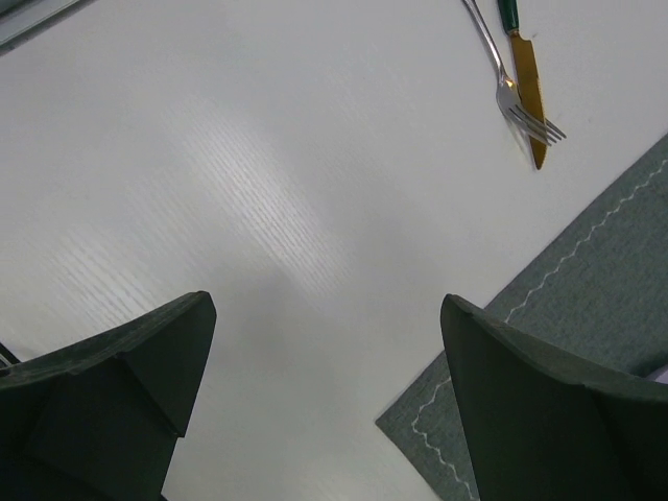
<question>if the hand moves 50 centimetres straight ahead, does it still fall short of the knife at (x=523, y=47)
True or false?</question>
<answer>false</answer>
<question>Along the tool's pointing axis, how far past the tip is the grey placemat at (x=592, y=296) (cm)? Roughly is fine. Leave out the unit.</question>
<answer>12</answer>
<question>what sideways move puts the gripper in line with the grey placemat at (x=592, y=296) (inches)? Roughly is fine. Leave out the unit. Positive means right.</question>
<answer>+9</answer>
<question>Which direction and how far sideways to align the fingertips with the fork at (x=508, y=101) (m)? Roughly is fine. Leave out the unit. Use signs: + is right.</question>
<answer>+0.14</answer>
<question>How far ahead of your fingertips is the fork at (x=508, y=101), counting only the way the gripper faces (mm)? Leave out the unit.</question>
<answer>233</answer>
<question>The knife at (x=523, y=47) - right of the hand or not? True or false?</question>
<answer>true</answer>
